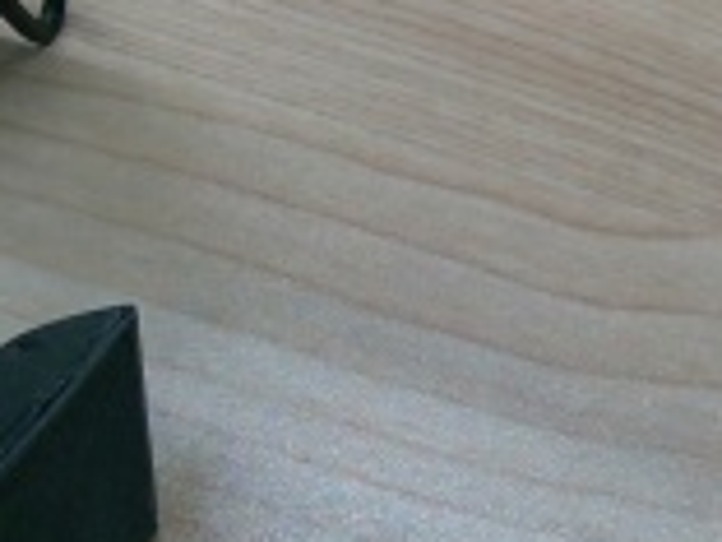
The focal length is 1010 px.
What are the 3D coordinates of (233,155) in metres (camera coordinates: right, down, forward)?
(-0.015, -0.014, 0.127)

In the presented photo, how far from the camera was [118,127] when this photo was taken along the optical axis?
13.0 centimetres

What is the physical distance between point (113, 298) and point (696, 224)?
0.069 meters

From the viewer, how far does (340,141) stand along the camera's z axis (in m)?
0.127

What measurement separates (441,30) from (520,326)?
0.045 meters

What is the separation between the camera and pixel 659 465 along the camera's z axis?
103 mm

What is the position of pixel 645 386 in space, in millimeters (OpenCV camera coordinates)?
(31, 13, 108)

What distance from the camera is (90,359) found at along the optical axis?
0.078 m

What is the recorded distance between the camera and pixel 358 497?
0.341 feet

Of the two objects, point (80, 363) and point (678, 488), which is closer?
point (80, 363)

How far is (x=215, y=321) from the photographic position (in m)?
0.115

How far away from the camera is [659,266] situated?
0.379 feet

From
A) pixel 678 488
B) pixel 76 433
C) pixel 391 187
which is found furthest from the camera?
pixel 391 187

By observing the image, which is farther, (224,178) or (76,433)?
(224,178)

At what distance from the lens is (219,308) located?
116 mm

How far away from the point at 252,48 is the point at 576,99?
0.043 m

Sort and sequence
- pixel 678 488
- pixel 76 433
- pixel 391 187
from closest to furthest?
pixel 76 433, pixel 678 488, pixel 391 187

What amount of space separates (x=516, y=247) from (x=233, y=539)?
4.6cm

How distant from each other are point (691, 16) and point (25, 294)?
0.093 meters

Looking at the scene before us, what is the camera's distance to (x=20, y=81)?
0.135 meters

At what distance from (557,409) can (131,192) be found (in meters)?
0.057

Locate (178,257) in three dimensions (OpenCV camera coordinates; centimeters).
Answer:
(-2.1, -0.2, 12.0)

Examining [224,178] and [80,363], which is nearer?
[80,363]
